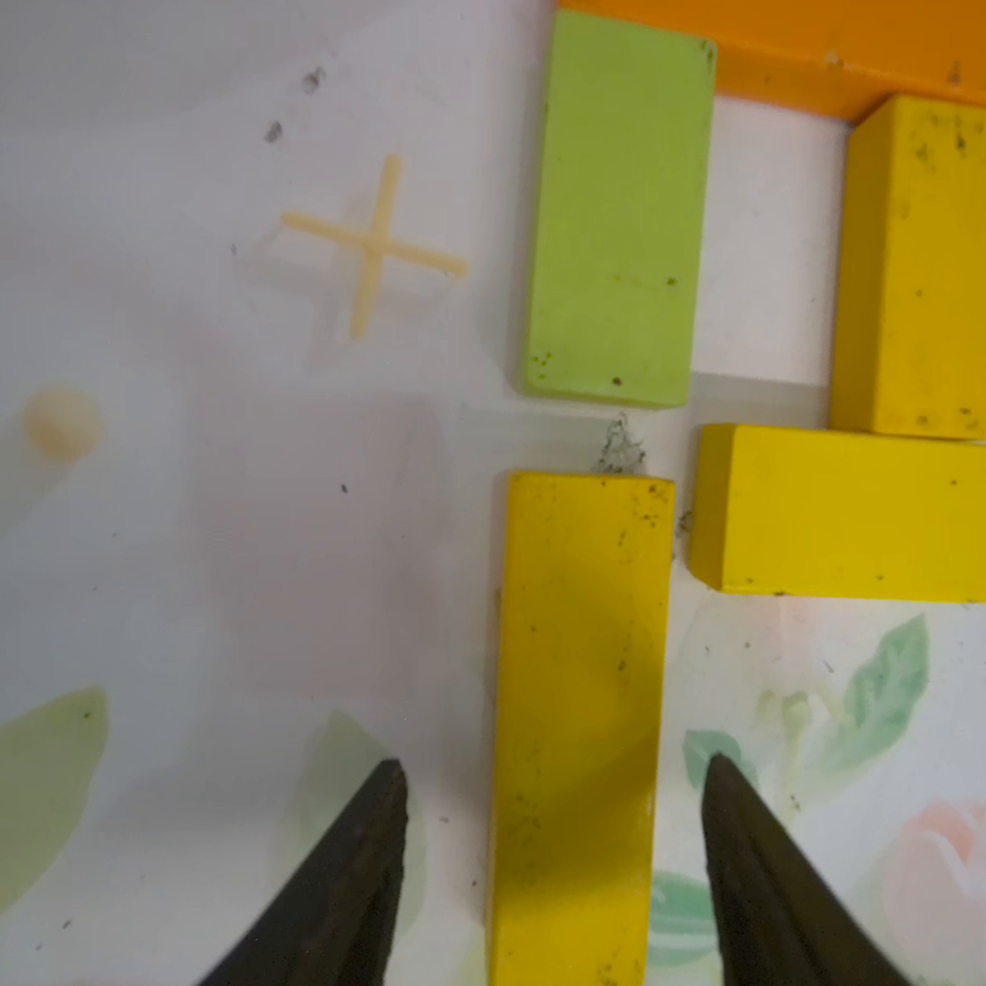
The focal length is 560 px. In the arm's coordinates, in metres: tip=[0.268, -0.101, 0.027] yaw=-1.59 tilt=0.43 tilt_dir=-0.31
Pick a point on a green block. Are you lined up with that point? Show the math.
Green block: pixel (630, 89)
Going straight down, the gripper lands at: (554, 762)
Gap right in the picture ≈ 0.014 m
Gap up in the picture ≈ 0.114 m
Picture right, in the arm's axes = (cos(yaw), sin(yaw)) = (cos(-1.59), sin(-1.59)) = (-0.019, -1.000)
Picture up, in the arm's axes = (-sin(yaw), cos(yaw)) = (1.000, -0.019)
Move = gap right · picture right + gap up · picture up = 0.014 · (-0.019, -1.000) + 0.114 · (1.000, -0.019) = (0.114, -0.016) m
New position = tip + move = (0.268, -0.101) + (0.114, -0.016) = (0.382, -0.117) m
Length of the move = √(0.114² + (-0.016)²) = 0.115 m
Lined up (within 0.02 m)? 0.115 ≥ 0.02, so no
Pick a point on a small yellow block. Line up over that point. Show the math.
Small yellow block: pixel (824, 511)
Going straight down, the gripper lands at: (554, 762)
Gap right in the picture ≈ 0.051 m
Gap up in the picture ≈ 0.044 m
Picture right, in the arm's axes = (cos(yaw), sin(yaw)) = (cos(-1.59), sin(-1.59)) = (-0.019, -1.000)
Picture up, in the arm's axes = (-sin(yaw), cos(yaw)) = (1.000, -0.019)
Move = gap right · picture right + gap up · picture up = 0.051 · (-0.019, -1.000) + 0.044 · (1.000, -0.019) = (0.043, -0.052) m
New position = tip + move = (0.268, -0.101) + (0.043, -0.052) = (0.311, -0.153) m
Length of the move = √(0.043² + (-0.052)²) = 0.067 m
Lined up before moving (within 0.02 m)? 0.067 ≥ 0.02, so no
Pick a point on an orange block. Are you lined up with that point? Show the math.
Orange block: pixel (824, 54)
Going straight down, the gripper lands at: (554, 762)
Gap right in the picture ≈ 0.051 m
Gap up in the picture ≈ 0.123 m
Picture right, in the arm's axes = (cos(yaw), sin(yaw)) = (cos(-1.59), sin(-1.59)) = (-0.019, -1.000)
Picture up, in the arm's axes = (-sin(yaw), cos(yaw)) = (1.000, -0.019)
Move = gap right · picture right + gap up · picture up = 0.051 · (-0.019, -1.000) + 0.123 · (1.000, -0.019) = (0.122, -0.053) m
New position = tip + move = (0.268, -0.101) + (0.122, -0.053) = (0.390, -0.154) m
Length of the move = √(0.122² + (-0.053)²) = 0.133 m
Lined up (within 0.02 m)? 0.133 ≥ 0.02, so no
